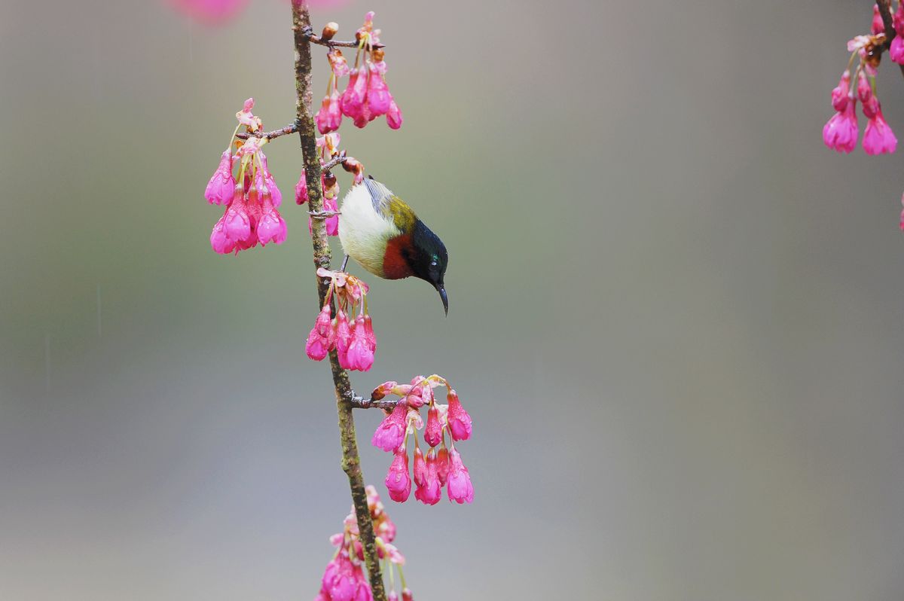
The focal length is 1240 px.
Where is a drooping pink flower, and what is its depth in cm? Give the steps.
Pixel: (270, 221)
Edges: (258, 175), (274, 243)
Size in pixels = √((274 − 258)² + (243 − 175)²) = 70 px
True size ≈ 2.9 cm
Distance = focal length × true size ÷ size in pixels = 1240 × 2.9 ÷ 70 = 51.4 cm
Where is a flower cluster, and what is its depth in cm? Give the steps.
Pixel: (245, 193)
Edges: (245, 100), (245, 248)
Size in pixels = 248 − 100 = 148 px
True size ≈ 6.2 cm
Distance = focal length × true size ÷ size in pixels = 1240 × 6.2 ÷ 148 = 51.9 cm
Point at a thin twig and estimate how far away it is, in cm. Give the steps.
Pixel: (334, 41)
Edges: (301, 32), (384, 47)
Size in pixels = √((384 − 301)² + (47 − 32)²) = 84 px
True size ≈ 3.3 cm
Distance = focal length × true size ÷ size in pixels = 1240 × 3.3 ÷ 84 = 48.7 cm
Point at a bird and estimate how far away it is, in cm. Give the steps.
Pixel: (389, 236)
Edges: (346, 197), (447, 297)
Size in pixels = √((447 − 346)² + (297 − 197)²) = 142 px
True size ≈ 7.2 cm
Distance = focal length × true size ÷ size in pixels = 1240 × 7.2 ÷ 142 = 62.9 cm
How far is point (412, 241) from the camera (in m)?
0.625
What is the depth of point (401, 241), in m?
0.628
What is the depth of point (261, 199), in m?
0.515
